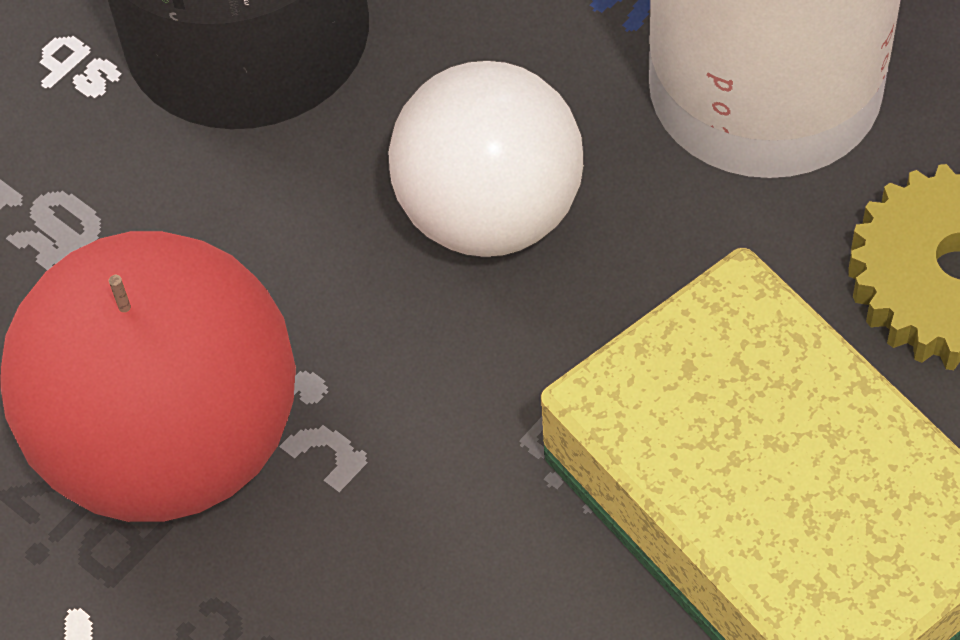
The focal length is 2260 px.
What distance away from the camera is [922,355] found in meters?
0.490

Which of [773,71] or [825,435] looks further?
[773,71]

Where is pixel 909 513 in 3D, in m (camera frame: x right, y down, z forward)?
(0.084, 0.038, 0.442)

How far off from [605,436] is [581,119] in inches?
4.06

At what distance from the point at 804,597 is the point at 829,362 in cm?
5.2

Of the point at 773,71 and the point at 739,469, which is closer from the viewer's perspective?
the point at 739,469

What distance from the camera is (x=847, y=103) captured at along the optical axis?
50.2cm

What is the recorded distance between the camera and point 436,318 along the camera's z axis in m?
0.504

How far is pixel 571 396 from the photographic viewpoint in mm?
459

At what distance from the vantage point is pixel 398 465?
1.593 ft

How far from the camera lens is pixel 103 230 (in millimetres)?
520

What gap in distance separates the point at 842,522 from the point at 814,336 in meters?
0.042

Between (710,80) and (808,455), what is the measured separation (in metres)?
0.092

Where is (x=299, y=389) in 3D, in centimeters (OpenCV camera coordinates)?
(-4.0, 1.5, 49.6)

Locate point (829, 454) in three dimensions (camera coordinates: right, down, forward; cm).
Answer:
(7.0, 2.7, 45.0)

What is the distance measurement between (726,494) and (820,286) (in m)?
0.076

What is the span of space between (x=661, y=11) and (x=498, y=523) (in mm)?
117

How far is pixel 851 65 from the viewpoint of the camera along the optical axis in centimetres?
48.9

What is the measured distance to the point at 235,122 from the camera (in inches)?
20.89

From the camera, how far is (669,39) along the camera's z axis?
497 millimetres
